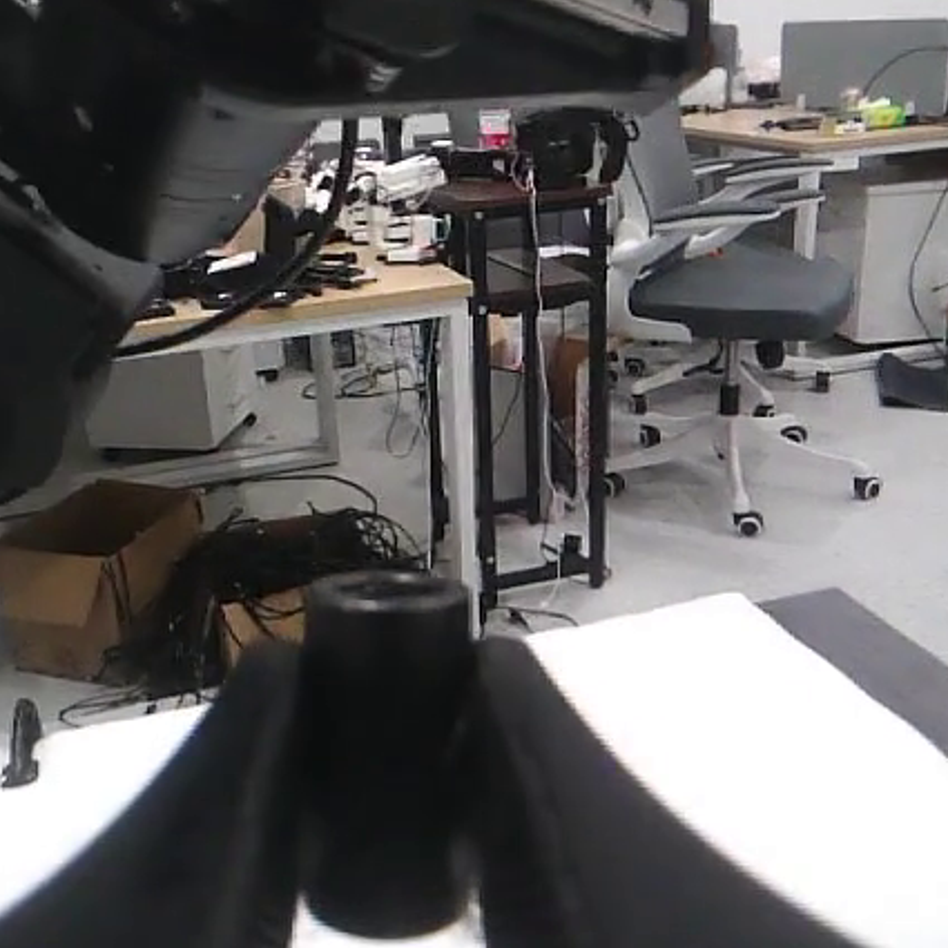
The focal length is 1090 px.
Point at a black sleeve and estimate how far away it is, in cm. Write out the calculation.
Location: (384, 830)
Endpoints: (377, 938), (391, 572)
Size in the image = sqrt((391 - 377)^2 + (938 - 572)^2) = 366 px
Physical size: about 3.4 cm
Depth = focal length * physical size / size in the image = 1090 * 3.4 / 366 = 10.1 cm
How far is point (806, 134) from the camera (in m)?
3.334
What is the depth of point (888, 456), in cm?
288.1
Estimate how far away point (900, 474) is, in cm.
276.7
